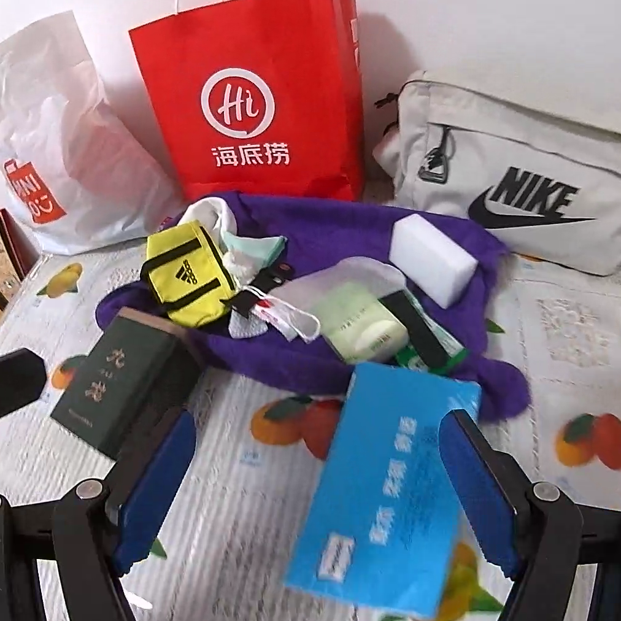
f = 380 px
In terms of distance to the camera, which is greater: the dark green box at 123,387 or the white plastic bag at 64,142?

The white plastic bag

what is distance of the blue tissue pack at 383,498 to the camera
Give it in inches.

7.5 inches

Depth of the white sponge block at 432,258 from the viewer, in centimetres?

32.0 centimetres

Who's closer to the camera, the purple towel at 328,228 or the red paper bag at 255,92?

The red paper bag

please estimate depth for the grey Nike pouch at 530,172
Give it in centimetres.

31.9 centimetres

